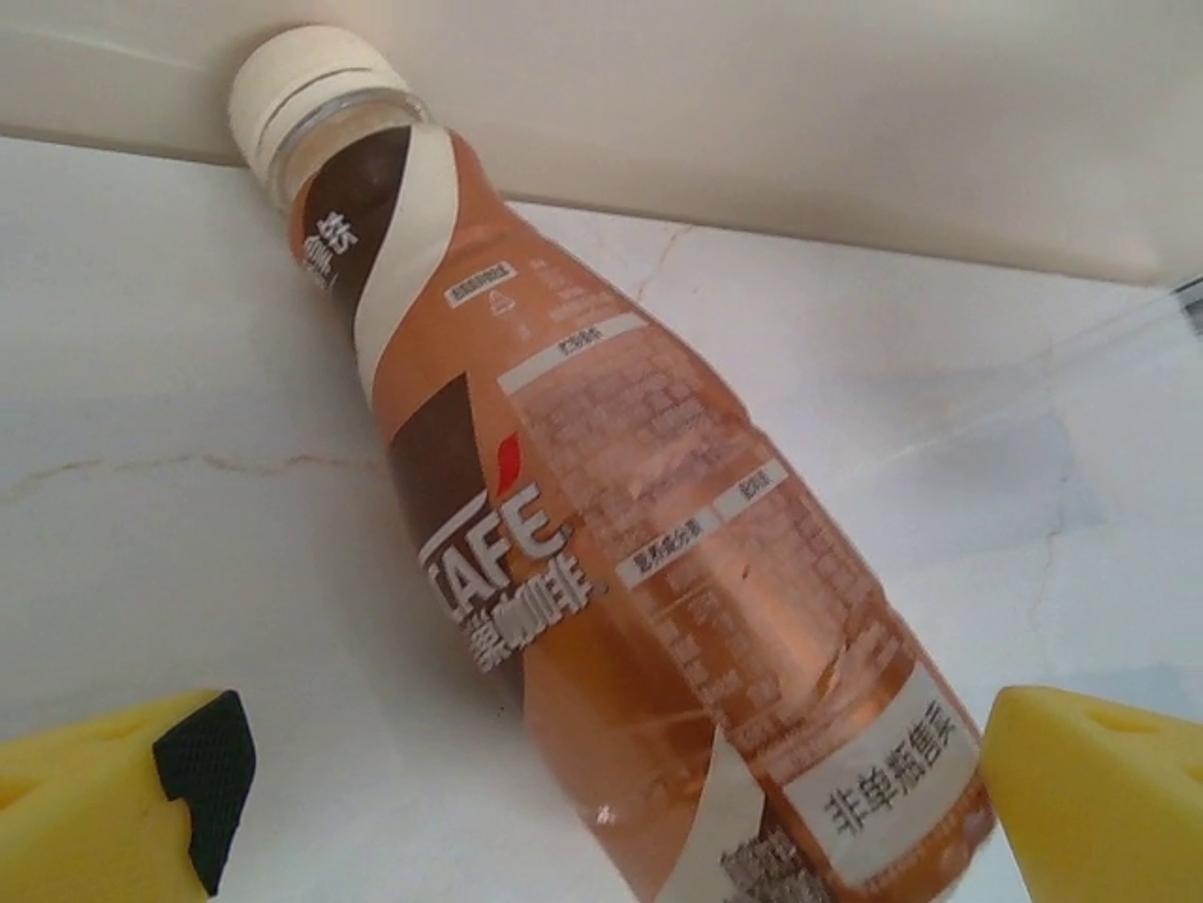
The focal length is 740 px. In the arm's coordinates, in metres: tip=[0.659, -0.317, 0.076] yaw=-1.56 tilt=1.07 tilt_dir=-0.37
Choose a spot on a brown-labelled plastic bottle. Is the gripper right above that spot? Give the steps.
Brown-labelled plastic bottle: at (741, 719)
Going straight down, the gripper lands at: (615, 725)
Gap right in the picture ≈ 0.010 m
Gap up in the picture ≈ 0.000 m
Picture right, in the arm's axes = (cos(yaw), sin(yaw)) = (cos(-1.56), sin(-1.56)) = (0.011, -1.000)
Picture up, in the arm's axes = (-sin(yaw), cos(yaw)) = (1.000, 0.011)
Move = gap right × picture right + gap up × picture up = 0.010 × (0.011, -1.000) + 0.000 × (1.000, 0.011) = (0.000, -0.010) m
Target = tip + move = (0.659, -0.317) + (0.000, -0.010) = (0.659, -0.327) m
Distance to move = √(0.000² + (-0.010)²) = 0.010 m
Lined up (within 0.02 m)? 0.010 < 0.02, so yes
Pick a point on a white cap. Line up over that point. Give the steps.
White cap: at (314, 64)
Going straight down, the gripper lands at: (615, 725)
Gap right in the picture ≈ -0.053 m
Gap up in the picture ≈ 0.111 m
Picture right, in the arm's axes = (cos(yaw), sin(yaw)) = (cos(-1.56), sin(-1.56)) = (0.011, -1.000)
Picture up, in the arm's axes = (-sin(yaw), cos(yaw)) = (1.000, 0.011)
Move = gap right × picture right + gap up × picture up = -0.053 × (0.011, -1.000) + 0.111 × (1.000, 0.011) = (0.110, 0.054) m
Target = tip + move = (0.659, -0.317) + (0.110, 0.054) = (0.769, -0.263) m
Distance to move = √(0.110² + 0.054²) = 0.123 m
Lined up to begin with (within 0.02 m)? 0.123 ≥ 0.02, so no
